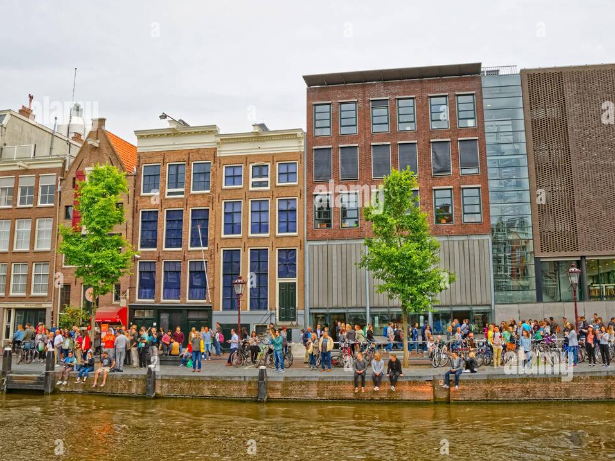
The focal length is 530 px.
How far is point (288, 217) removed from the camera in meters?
34.7

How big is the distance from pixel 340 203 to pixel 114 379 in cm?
1704

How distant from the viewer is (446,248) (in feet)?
105

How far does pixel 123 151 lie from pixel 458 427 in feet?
107

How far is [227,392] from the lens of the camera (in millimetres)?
21077

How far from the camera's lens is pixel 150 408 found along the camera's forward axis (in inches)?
785

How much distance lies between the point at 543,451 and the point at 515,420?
347cm

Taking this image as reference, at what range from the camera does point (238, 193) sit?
35601mm

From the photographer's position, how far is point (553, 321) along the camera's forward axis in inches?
1102

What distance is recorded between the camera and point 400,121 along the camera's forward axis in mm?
34125

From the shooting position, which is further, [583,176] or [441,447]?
[583,176]

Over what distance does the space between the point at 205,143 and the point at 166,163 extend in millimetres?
3078

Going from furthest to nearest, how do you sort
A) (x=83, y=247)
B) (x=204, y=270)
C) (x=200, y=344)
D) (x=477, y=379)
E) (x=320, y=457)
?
(x=204, y=270)
(x=83, y=247)
(x=200, y=344)
(x=477, y=379)
(x=320, y=457)

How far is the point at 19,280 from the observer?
39.8 meters

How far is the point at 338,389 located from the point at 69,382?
1189 centimetres

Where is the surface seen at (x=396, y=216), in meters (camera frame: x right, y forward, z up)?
(4.22, 25.09, 0.66)

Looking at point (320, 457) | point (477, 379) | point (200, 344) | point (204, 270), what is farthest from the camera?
point (204, 270)

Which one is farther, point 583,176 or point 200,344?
point 583,176

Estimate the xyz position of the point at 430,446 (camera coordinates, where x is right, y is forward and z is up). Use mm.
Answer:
(3195, 13725, -5618)

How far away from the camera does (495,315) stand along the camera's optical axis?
30758 millimetres

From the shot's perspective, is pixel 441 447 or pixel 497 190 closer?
pixel 441 447

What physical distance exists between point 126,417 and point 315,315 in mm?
16407

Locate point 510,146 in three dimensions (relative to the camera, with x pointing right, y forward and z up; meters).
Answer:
(12.75, 32.66, 5.27)
